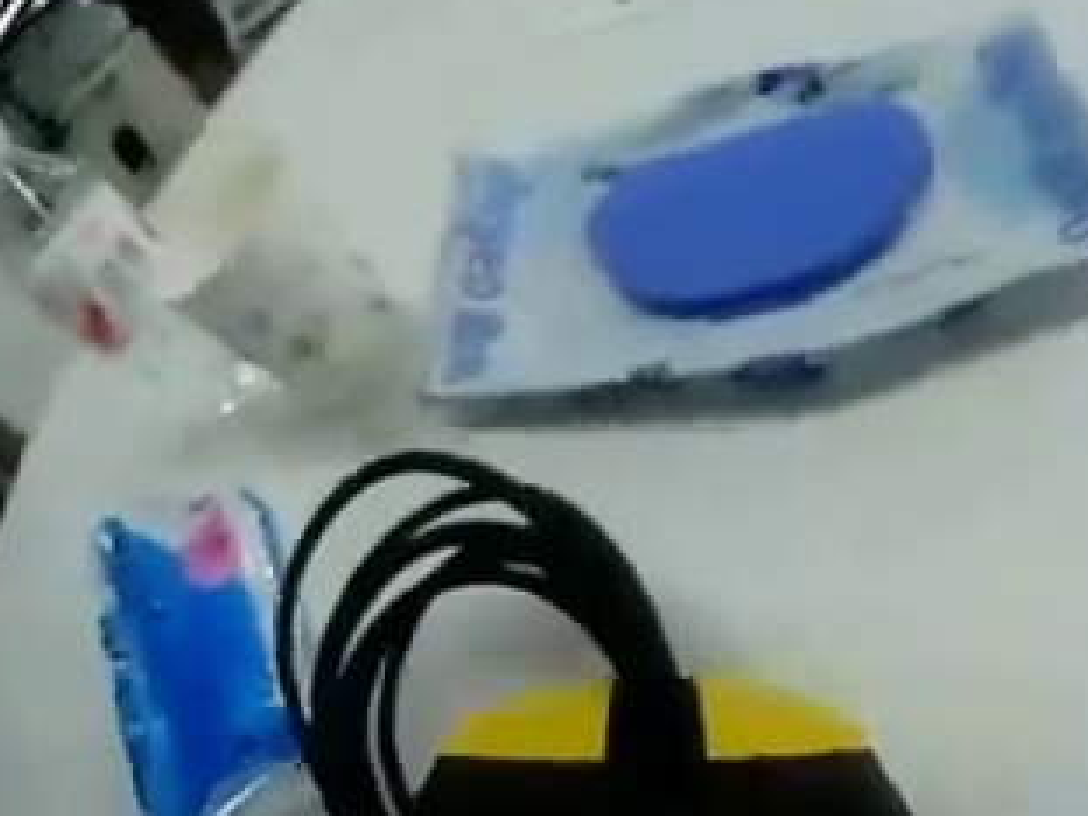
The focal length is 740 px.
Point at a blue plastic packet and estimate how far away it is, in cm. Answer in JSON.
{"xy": [190, 565], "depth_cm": 23.2}
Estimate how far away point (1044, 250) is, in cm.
16.0
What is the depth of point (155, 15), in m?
2.499
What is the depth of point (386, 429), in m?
0.242
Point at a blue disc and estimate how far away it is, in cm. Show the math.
Pixel: (725, 229)
Endpoints: (601, 269), (932, 166)
Apparent size = √((932 − 601)² + (269 − 166)²) = 347 px
Physical size ≈ 10.1 cm
Depth = focal length × physical size / apparent size = 740 × 10.1 / 347 = 21.5 cm
